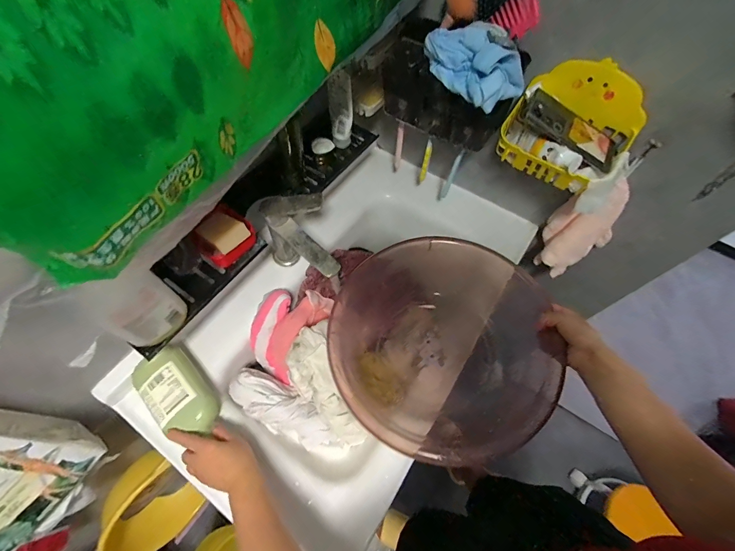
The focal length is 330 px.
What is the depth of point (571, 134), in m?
0.488
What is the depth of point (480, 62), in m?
0.469
